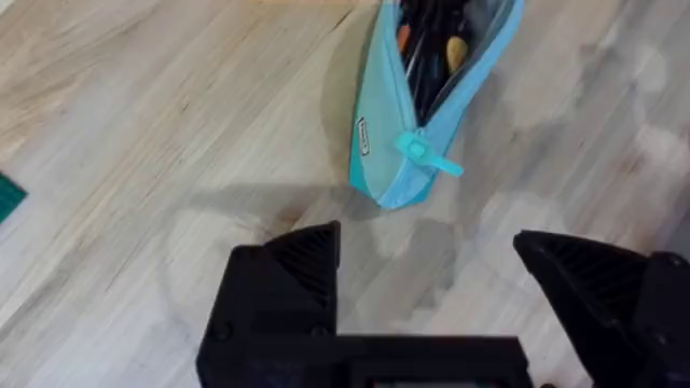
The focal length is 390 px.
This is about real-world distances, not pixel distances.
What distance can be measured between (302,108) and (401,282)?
0.193 metres

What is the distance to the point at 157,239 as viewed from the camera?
1.154ft

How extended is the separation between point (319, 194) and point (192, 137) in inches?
5.07

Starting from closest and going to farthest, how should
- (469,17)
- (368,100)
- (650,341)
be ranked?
(650,341) < (368,100) < (469,17)

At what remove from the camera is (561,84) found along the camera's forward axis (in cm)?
41.8

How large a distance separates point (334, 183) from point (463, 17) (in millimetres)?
204

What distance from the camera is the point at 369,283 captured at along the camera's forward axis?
0.373 m

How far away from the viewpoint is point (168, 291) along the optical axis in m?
0.350

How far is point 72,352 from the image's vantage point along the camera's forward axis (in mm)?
336

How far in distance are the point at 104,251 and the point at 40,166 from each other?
0.093 metres

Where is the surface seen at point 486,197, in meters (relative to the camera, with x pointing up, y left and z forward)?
(0.000, -0.146, 0.395)

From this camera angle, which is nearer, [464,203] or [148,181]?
[148,181]

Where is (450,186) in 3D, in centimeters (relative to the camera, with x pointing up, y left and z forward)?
(1.1, -10.8, 39.1)

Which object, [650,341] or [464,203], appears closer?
[650,341]

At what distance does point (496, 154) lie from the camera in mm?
401

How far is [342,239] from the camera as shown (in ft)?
1.225

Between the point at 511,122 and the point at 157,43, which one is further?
the point at 511,122

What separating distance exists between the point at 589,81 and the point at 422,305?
0.986 ft

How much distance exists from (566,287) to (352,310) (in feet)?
0.754

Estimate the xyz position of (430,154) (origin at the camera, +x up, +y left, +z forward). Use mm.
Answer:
(31, -64, 281)

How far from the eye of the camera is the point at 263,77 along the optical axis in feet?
1.233

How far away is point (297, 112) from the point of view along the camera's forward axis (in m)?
0.377

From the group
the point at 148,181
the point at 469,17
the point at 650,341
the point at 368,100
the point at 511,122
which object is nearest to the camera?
the point at 650,341
